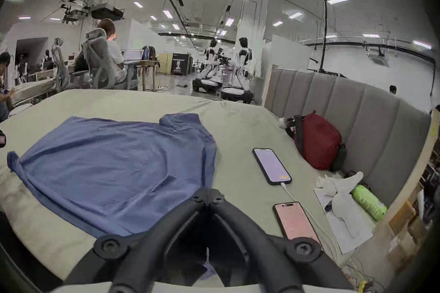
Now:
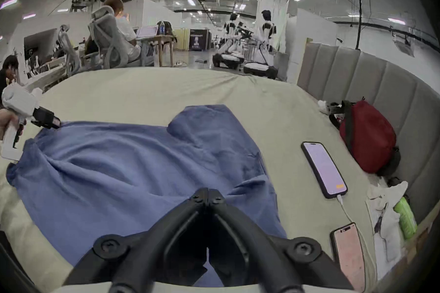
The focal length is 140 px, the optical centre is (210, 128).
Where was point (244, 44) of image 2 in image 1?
[223, 69]
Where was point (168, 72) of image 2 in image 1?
[150, 95]
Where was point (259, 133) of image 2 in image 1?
[219, 143]
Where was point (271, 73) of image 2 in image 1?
[247, 96]
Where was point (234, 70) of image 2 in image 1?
[212, 95]
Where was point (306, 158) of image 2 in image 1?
[255, 159]
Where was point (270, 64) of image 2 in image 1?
[245, 88]
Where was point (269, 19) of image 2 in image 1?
[245, 46]
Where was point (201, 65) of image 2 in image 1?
[181, 90]
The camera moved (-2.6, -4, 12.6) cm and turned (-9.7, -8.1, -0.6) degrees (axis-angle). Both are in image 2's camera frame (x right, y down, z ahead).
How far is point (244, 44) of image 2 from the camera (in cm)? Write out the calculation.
Match in image 1: (223, 69)
Lens distortion: too large to triangulate
Depth by eye ≈ 323.6 cm
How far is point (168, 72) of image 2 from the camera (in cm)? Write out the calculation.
Match in image 1: (150, 95)
Lens distortion: too large to triangulate
Depth by eye ≈ 76.6 cm
